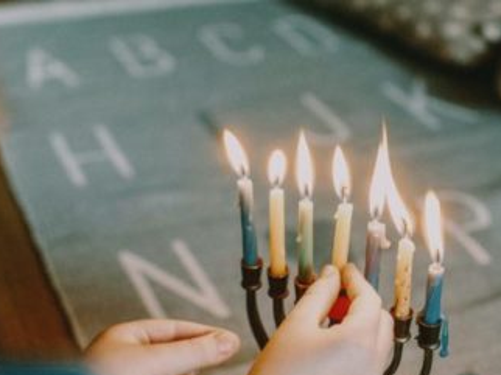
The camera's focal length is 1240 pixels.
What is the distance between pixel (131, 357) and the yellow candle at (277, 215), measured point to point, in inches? 4.7
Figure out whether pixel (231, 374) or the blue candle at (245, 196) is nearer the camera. blue candle at (245, 196)
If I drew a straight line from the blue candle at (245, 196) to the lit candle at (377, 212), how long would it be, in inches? 3.0
